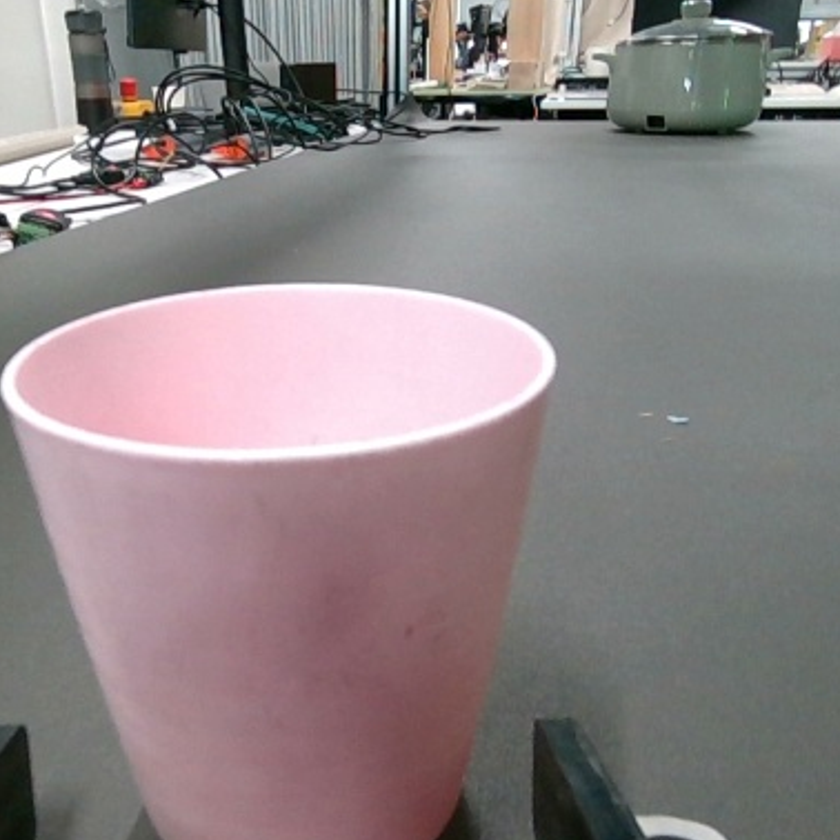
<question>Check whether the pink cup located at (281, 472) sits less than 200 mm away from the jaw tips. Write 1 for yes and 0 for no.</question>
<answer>1</answer>
